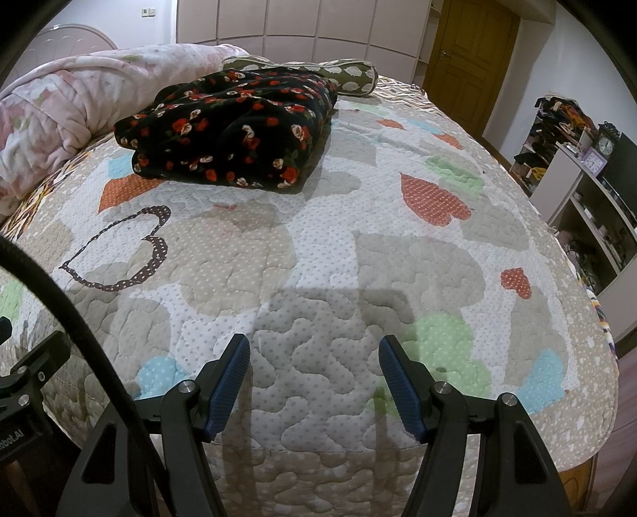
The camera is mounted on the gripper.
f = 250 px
If I'm looking through this camera, how far away is the olive patterned pillow at pixel (350, 76)? A rough figure will do. -> 0.47 metres
From where this photo was taken, how far away is the spot at (141, 384)? A rough figure will do. -> 0.11 metres
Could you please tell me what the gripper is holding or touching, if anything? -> The gripper's jaws are open and do not appear to be holding anything.
How far off is the spot at (290, 461) from whoever took this picture? A rough figure will do. -> 0.10 metres
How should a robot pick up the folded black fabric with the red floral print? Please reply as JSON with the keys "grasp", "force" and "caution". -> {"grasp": "pinch several folded layers together along the near edge", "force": "gentle but firm", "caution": "lift slowly so the folds do not come undone, and avoid catching the bedspread underneath"}
Does the camera see the spot at (475, 190) from a shorter distance than the spot at (198, 248)? True or false? -> false
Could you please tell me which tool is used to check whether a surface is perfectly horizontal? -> A spirit level
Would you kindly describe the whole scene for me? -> This is a bedroom seen from above a bed covered with a quilted, heart-patterned spread. Folded fabric and bedding lie toward the far side, with a padded-looking panelled surface behind them. A wooden door and cluttered shelves are visible in the background to the right.
